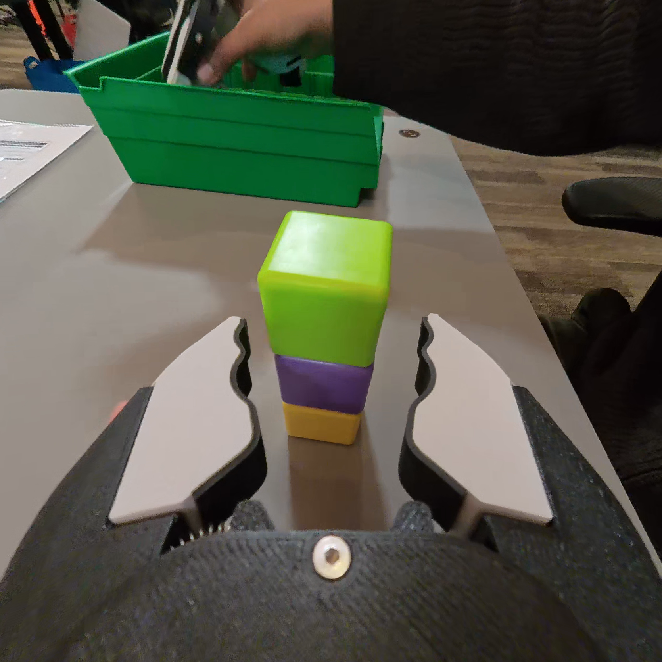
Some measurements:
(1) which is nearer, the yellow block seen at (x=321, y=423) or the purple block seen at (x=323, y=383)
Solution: purple block
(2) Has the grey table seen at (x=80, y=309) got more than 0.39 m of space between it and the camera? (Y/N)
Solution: N.
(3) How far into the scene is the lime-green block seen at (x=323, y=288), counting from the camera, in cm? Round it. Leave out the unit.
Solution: 10
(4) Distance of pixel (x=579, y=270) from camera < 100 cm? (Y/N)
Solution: N.
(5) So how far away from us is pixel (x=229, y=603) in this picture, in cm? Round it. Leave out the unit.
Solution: 4
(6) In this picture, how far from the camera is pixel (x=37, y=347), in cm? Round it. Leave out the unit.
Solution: 23
